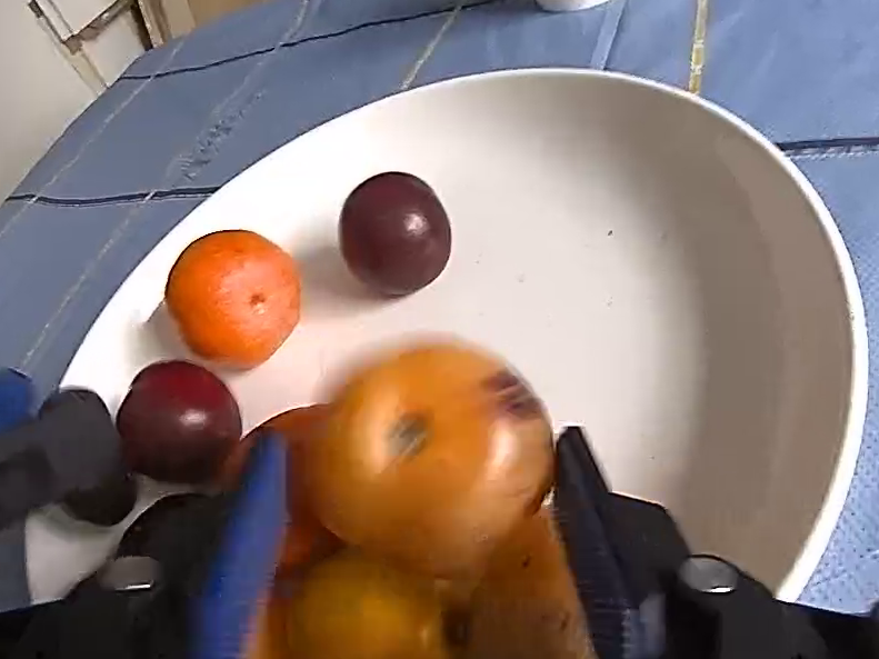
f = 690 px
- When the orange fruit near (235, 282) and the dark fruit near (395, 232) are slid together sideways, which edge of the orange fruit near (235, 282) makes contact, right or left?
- Right
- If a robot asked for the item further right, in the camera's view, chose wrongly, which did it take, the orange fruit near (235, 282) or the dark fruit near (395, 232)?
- The orange fruit
